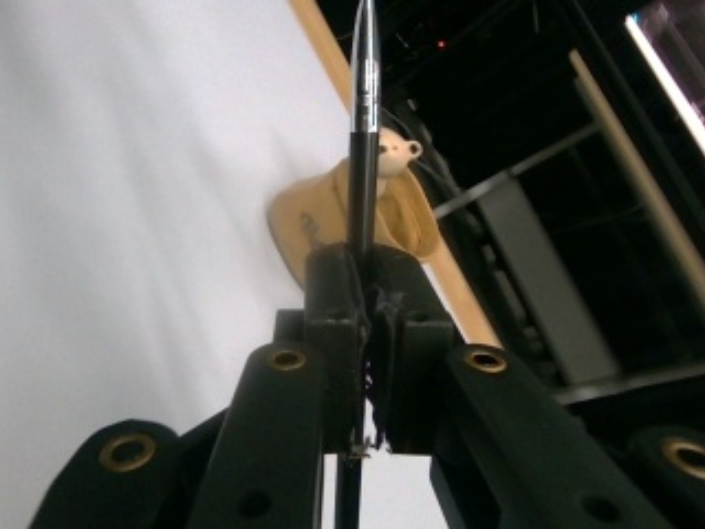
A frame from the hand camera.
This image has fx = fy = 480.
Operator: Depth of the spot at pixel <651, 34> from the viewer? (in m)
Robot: around 1.49 m
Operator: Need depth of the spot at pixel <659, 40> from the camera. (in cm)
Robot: around 148 cm
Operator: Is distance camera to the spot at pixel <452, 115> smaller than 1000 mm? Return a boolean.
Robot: false
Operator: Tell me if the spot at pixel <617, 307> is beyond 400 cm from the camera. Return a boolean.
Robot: false
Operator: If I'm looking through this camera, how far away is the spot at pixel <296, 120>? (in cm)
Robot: around 38 cm
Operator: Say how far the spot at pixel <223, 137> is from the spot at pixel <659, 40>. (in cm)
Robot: around 163 cm
